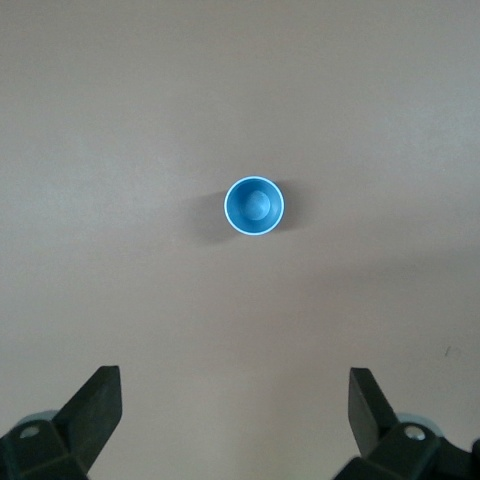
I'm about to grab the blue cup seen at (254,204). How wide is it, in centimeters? I'd say 8.5 cm.
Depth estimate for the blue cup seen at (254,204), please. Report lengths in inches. It's 23.8 in away.
